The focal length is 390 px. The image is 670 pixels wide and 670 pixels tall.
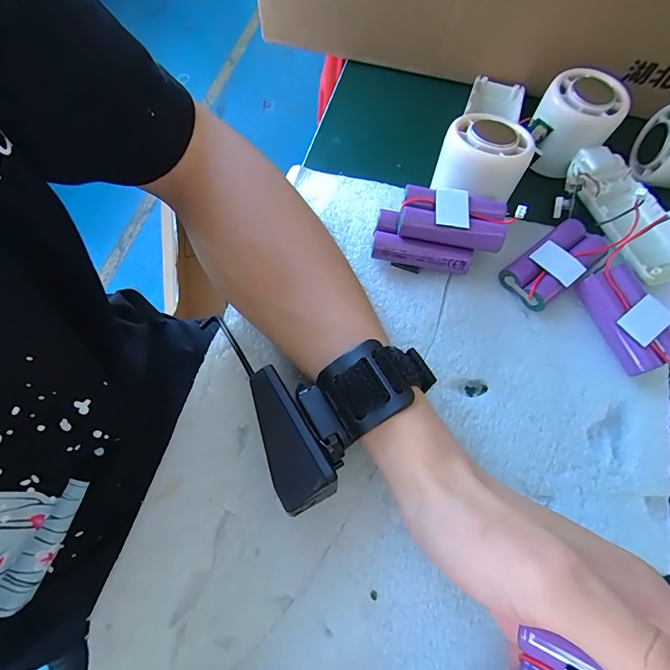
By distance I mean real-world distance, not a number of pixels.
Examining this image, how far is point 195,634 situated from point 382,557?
0.318ft

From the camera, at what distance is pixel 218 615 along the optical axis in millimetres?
186

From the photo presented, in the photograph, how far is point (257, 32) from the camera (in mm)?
1609

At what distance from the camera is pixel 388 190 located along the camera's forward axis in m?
0.29

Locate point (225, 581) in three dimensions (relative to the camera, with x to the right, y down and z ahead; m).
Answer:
(-0.055, 0.123, 0.192)

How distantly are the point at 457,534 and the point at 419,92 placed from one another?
14.66 inches

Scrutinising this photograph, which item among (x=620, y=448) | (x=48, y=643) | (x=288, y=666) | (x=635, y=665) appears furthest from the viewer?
(x=48, y=643)

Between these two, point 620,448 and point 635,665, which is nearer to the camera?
point 635,665

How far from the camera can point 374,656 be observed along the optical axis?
0.18m

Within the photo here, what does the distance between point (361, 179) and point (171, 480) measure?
24.4cm

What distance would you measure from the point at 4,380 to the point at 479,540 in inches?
9.20

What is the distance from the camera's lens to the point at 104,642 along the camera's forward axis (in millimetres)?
180

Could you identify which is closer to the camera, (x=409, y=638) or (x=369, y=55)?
(x=409, y=638)

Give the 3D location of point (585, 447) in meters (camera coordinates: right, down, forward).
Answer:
(0.147, 0.066, 0.226)

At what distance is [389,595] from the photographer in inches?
7.68

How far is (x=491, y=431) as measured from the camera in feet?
0.75

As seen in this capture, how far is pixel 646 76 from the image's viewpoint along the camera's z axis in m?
0.31

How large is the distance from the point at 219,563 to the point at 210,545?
0.01 meters

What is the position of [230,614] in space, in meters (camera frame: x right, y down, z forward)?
(-0.051, 0.136, 0.187)

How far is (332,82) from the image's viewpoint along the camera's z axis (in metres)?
1.26

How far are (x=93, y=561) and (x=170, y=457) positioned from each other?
0.555 ft

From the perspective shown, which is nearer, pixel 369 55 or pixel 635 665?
pixel 635 665

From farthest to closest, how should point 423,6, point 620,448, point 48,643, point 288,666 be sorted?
point 423,6 → point 48,643 → point 620,448 → point 288,666
